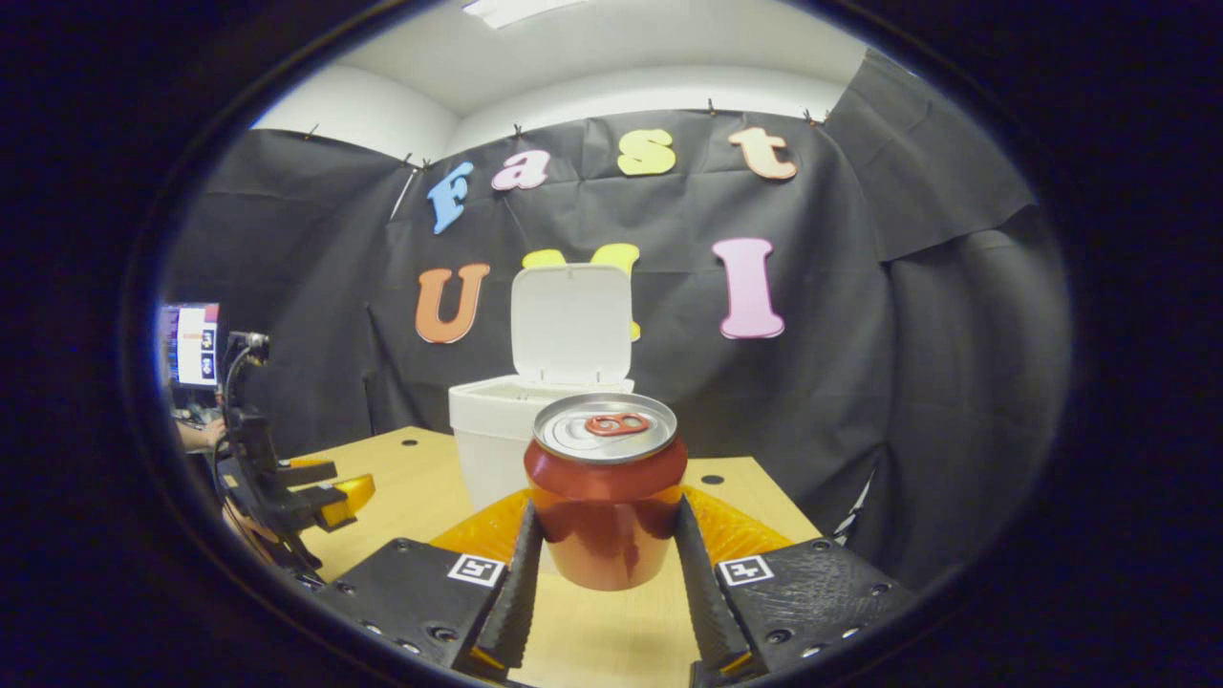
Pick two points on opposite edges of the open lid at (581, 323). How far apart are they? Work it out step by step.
Real size ≈ 19.0 cm
Edges: (511, 326), (631, 322)
Apparent size = √((631 - 511)² + (326 - 322)²) = 120 px
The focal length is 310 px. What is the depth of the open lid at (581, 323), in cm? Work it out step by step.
Distance = focal length · real size / apparent size = 310 · 19.0 / 120 = 49.1 cm
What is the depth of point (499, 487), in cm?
28.5
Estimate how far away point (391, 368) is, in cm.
93.1
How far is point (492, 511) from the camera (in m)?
0.104
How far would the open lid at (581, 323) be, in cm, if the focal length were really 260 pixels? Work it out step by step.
Distance = focal length · real size / apparent size = 260 · 19.0 / 120 = 41.2 cm
